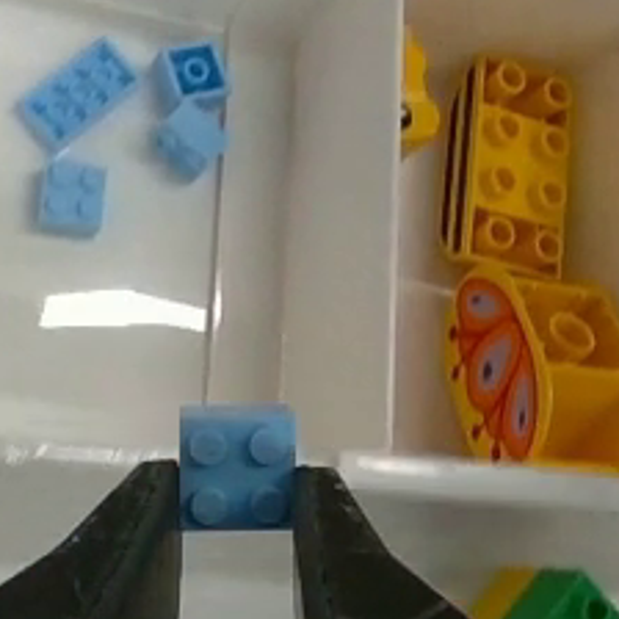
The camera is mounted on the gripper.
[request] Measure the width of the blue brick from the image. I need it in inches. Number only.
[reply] 0.6
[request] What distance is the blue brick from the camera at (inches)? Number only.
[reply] 5.7
